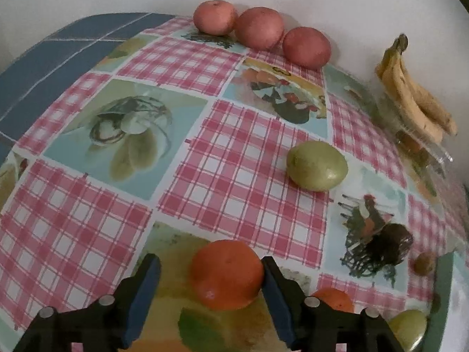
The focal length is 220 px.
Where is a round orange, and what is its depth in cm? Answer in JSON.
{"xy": [225, 270], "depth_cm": 10.0}
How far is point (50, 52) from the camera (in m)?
0.234
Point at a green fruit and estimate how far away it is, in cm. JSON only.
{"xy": [317, 167], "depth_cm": 13.4}
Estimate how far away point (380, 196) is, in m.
0.170
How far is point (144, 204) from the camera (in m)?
0.141
